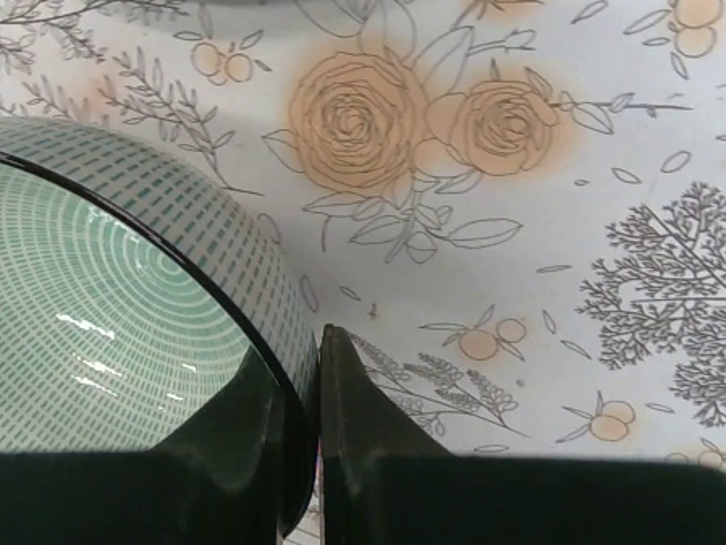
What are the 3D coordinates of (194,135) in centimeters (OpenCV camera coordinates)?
(-5.2, -4.2, 19.2)

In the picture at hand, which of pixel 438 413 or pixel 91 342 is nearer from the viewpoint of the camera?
pixel 91 342

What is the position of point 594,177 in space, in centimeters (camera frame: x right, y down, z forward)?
(6.2, -2.6, 17.5)

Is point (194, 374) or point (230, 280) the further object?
point (194, 374)

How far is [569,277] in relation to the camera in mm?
186

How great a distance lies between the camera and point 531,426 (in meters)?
0.207

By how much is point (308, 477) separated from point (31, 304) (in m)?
0.095

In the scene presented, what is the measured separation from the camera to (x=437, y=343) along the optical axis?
7.98 inches

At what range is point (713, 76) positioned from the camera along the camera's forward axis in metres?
0.161

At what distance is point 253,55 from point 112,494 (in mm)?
166

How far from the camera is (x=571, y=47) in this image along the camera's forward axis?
164mm

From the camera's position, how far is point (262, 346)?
102mm

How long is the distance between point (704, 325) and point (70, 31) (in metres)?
0.206

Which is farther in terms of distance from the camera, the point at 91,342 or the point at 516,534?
the point at 91,342

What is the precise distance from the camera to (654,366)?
0.629ft

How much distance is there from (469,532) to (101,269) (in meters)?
0.149

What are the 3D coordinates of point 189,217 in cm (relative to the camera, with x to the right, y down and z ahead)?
(-2.9, -0.9, 10.4)

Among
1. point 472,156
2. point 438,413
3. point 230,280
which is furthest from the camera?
point 438,413

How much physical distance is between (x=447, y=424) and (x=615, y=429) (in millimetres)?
51

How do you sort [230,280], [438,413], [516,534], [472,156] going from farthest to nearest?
[438,413] → [472,156] → [230,280] → [516,534]

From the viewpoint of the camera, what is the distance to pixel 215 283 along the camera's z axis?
0.097 meters

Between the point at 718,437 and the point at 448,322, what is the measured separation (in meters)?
0.086

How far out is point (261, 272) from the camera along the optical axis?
0.112m
